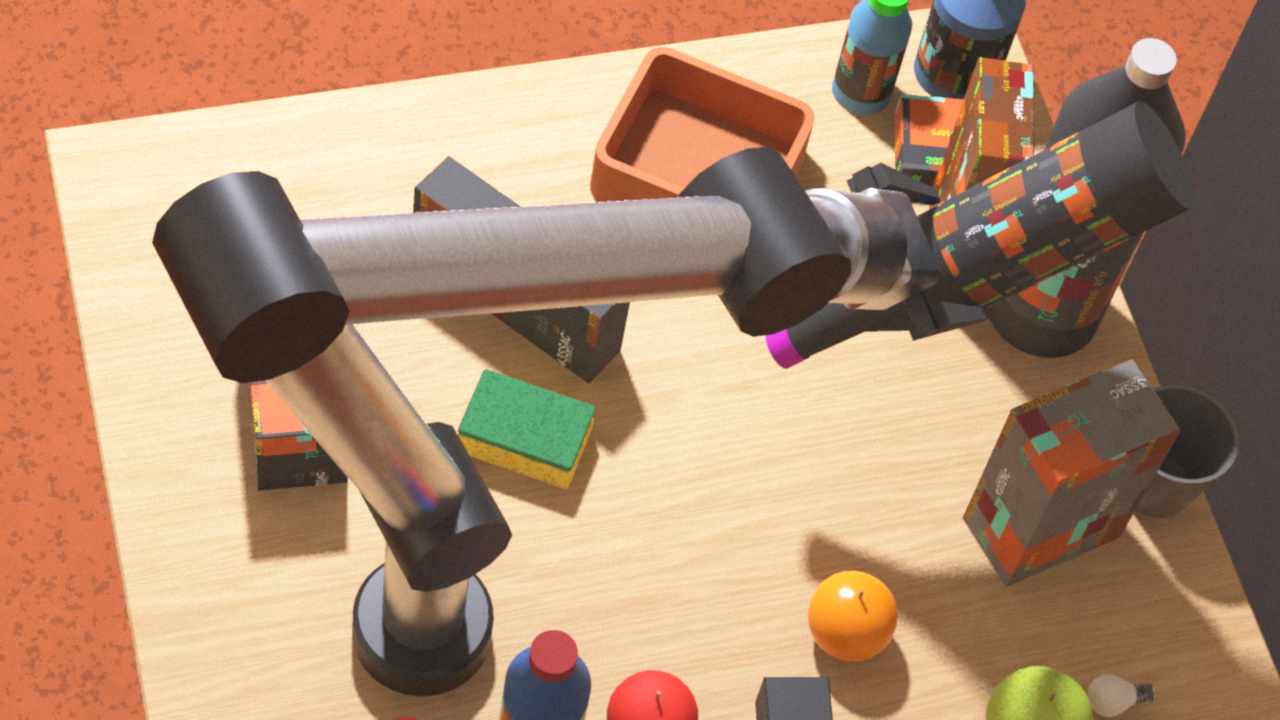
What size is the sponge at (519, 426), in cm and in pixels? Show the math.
Physical span ~ 8.8 cm
Opposite edges: (466, 408), (583, 448)
Span in the image = sqrt((583 - 466)**2 + (448 - 408)**2) = 124 px
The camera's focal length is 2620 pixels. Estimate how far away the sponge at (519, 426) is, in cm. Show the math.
Depth = focal length * physical span / span in the image = 2620 * 8.8 / 124 = 185.9 cm
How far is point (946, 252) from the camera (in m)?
1.697
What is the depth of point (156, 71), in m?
2.829
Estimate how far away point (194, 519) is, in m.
1.825
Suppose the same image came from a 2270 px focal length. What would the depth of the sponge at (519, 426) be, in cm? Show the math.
Depth = focal length * physical span / span in the image = 2270 * 8.8 / 124 = 161.1 cm
